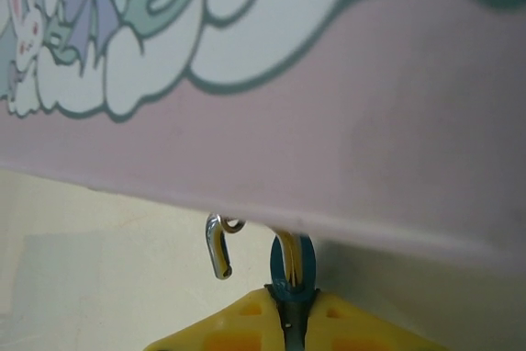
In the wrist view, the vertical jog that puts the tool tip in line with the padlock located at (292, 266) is 0.015 m up.
